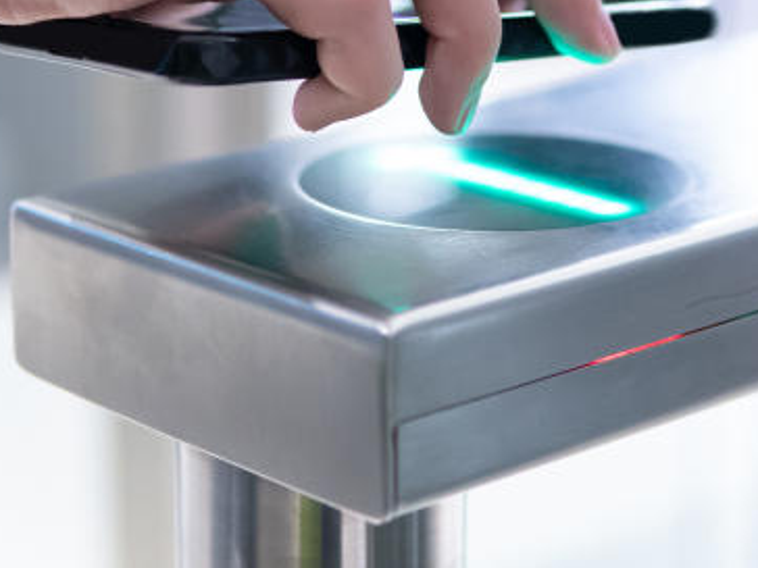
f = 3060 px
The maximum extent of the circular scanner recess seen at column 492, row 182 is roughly 0.08 m.
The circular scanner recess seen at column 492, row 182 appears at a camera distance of 0.66 m.
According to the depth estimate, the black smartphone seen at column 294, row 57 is 0.61 m from the camera.
